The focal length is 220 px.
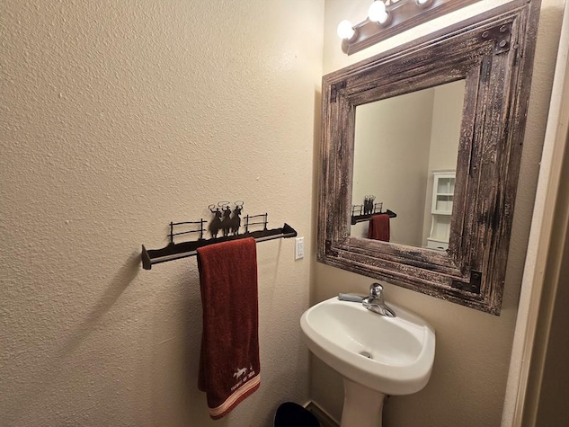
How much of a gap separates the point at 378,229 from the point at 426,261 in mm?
239

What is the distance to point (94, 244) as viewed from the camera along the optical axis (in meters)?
0.63

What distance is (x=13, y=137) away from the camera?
51 cm

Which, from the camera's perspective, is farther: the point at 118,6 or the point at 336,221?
the point at 336,221

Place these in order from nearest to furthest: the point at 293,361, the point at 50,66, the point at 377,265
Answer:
the point at 50,66
the point at 377,265
the point at 293,361

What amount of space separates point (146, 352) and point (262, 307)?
466 mm

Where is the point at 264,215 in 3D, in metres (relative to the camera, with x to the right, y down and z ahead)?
(-0.09, 0.01, 1.01)

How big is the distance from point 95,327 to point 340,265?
98 cm

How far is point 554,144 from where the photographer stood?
41cm

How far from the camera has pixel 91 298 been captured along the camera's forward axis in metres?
0.64

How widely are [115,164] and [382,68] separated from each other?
1.07 m

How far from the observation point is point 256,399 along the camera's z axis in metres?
1.09

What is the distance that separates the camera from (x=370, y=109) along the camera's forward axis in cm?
106

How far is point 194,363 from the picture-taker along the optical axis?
864 millimetres

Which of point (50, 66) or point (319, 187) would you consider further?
point (319, 187)

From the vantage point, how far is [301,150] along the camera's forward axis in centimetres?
113

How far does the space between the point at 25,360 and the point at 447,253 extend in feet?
4.31

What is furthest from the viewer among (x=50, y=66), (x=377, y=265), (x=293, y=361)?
(x=293, y=361)

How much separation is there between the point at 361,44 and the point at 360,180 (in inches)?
24.0

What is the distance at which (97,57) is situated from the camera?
0.59 m

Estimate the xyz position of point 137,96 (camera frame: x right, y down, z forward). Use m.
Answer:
(-0.44, -0.35, 0.66)

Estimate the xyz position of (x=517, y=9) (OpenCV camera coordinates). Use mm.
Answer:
(690, -605, 671)

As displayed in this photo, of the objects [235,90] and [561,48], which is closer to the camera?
[561,48]
